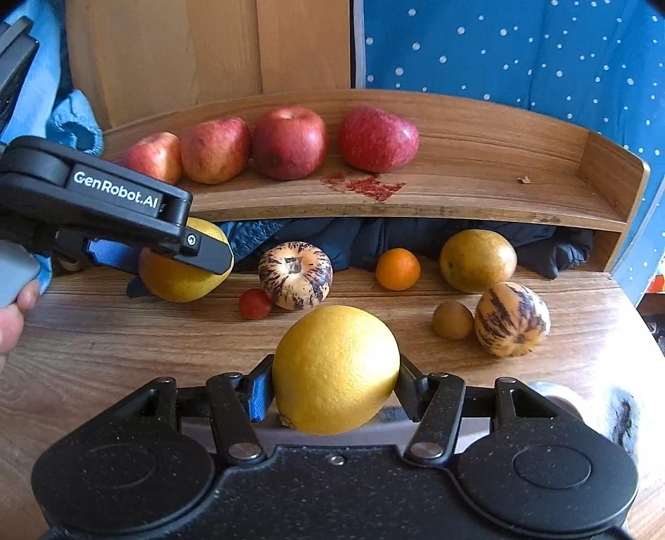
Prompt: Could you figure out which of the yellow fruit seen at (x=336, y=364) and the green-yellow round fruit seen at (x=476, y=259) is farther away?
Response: The green-yellow round fruit

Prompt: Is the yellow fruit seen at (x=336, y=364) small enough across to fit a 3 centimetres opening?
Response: No

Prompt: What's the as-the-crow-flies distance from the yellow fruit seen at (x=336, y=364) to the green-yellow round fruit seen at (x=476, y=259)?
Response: About 6.2 inches

